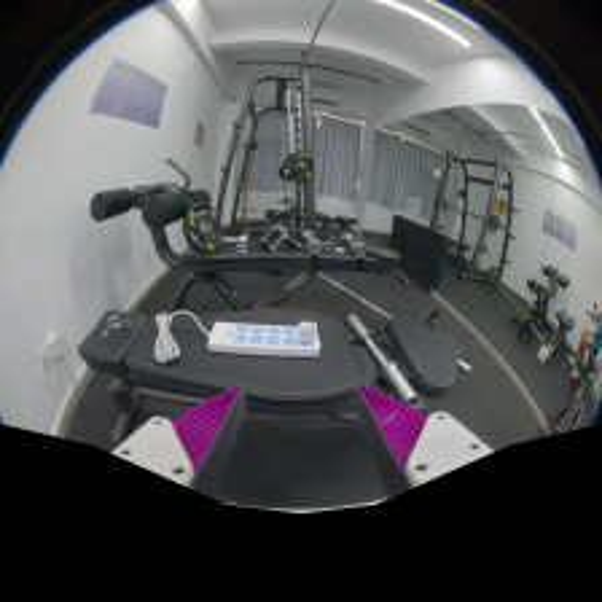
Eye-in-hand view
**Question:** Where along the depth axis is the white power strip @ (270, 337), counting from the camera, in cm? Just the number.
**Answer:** 62.9

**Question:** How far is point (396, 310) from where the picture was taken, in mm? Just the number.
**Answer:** 2039

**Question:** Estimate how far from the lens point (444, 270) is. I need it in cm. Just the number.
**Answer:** 336.8

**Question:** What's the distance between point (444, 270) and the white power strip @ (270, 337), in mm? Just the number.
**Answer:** 3736

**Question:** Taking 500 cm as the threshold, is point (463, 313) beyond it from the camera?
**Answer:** no

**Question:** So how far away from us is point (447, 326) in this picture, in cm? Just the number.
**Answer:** 188.3

